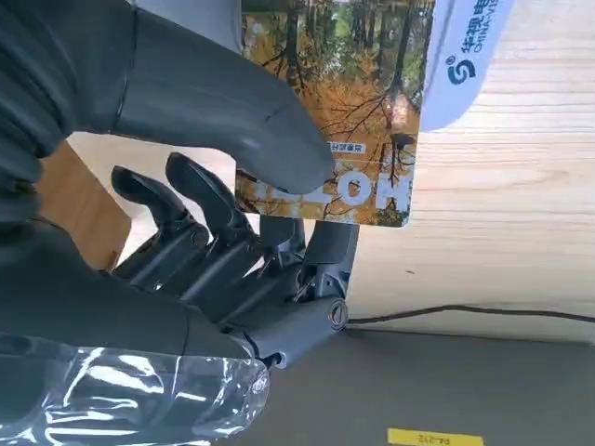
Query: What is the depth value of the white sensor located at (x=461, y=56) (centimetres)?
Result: That's 13.6 cm.
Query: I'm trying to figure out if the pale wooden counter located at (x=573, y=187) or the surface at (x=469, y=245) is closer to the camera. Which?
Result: The closer one is the pale wooden counter located at (x=573, y=187).
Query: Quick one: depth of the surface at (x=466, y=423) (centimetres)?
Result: 31.6 cm or so.
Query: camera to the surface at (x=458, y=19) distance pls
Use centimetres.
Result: That's 12.6 cm.
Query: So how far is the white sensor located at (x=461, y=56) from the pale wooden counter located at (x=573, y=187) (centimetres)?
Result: roughly 12.8 cm
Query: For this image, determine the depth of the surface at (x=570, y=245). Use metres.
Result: Roughly 0.257 m.
